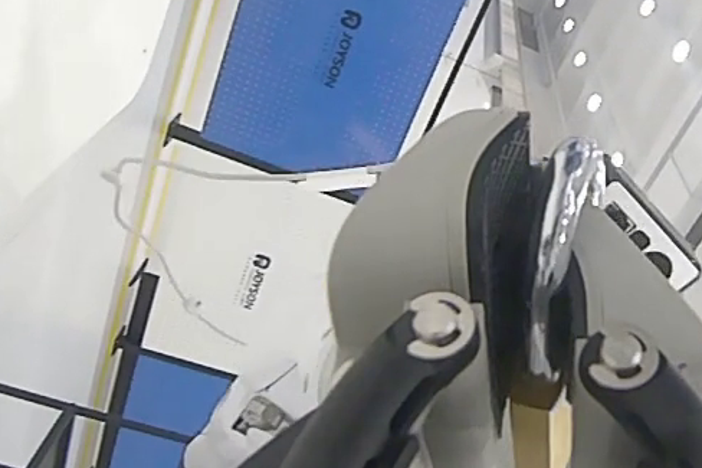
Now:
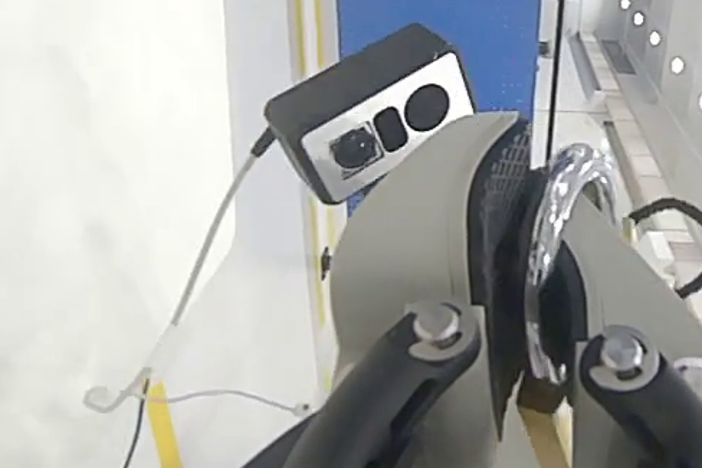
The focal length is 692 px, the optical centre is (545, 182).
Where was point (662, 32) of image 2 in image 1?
[577, 22]
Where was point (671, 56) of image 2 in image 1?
[577, 48]
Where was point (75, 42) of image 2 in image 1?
out of view
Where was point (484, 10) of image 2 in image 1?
out of view
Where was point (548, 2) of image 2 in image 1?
out of view
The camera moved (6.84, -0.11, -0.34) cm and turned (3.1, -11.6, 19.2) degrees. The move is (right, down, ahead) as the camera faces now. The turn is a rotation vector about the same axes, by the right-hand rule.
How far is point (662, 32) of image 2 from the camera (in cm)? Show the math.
Same point in image 1: (577, 22)
Lens distortion: small
With the camera's turn undone = (577, 22) rotated by (-3.1, 11.6, -19.2) degrees = (667, 32)
Parallax in x = 667 - 662 = 5 px, too small to triangulate
Estimated depth: about 827.1 cm
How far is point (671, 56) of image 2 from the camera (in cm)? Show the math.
Same point in image 1: (577, 48)
Lens distortion: small
With the camera's turn undone = (577, 48) rotated by (-3.1, 11.6, -19.2) degrees = (676, 57)
Parallax in x = 676 - 671 = 5 px, too small to triangulate
Estimated depth: about 818.5 cm
